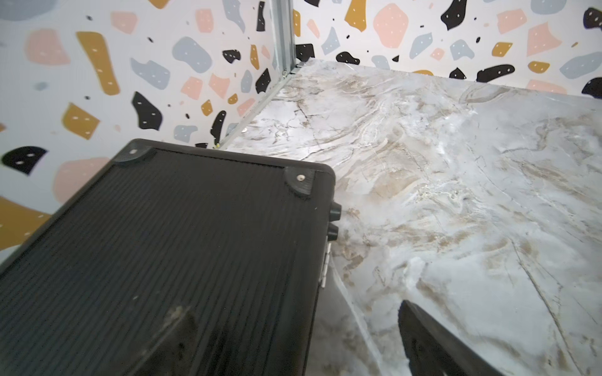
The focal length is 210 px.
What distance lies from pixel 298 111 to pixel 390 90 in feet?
0.518

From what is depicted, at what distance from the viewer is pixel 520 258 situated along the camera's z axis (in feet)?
0.583

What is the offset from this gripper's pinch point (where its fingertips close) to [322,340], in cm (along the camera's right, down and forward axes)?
(1.8, 4.8, 5.8)

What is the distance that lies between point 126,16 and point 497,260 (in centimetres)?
40.6

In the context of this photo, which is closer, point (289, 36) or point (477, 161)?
point (477, 161)

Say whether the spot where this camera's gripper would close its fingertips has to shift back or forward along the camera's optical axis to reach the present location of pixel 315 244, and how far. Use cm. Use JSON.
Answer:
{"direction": "forward", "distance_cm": 3.7}

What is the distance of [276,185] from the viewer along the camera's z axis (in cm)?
15.8

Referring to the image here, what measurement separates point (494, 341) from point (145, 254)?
0.790 ft

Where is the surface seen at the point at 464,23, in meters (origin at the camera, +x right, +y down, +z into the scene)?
(0.260, -0.250, 0.328)

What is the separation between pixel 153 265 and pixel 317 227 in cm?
10.3

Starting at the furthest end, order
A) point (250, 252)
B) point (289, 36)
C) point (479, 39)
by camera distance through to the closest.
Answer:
point (289, 36), point (479, 39), point (250, 252)

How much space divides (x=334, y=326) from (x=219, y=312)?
0.090 meters

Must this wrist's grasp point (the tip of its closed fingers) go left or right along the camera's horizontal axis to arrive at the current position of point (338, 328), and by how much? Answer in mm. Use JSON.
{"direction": "right", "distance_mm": 31}

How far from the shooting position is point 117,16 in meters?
0.205

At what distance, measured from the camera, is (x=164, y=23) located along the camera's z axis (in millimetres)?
243

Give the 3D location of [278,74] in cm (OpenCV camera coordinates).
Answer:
(-4.1, -25.5, 47.3)

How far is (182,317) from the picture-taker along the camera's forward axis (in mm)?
84

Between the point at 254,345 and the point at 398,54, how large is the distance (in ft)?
1.544

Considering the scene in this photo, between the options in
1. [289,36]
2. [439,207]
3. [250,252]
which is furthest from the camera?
[289,36]

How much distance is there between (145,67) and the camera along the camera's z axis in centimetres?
23.8

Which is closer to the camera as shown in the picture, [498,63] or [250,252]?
[250,252]

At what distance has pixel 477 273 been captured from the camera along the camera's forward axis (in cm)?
17.3

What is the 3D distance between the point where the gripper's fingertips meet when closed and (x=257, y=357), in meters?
0.028

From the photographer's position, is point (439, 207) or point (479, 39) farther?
point (479, 39)

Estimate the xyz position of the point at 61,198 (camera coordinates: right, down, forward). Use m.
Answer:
(-0.226, 0.002, 0.202)

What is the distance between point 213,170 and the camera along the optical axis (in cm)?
17.2

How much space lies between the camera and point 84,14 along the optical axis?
0.185m
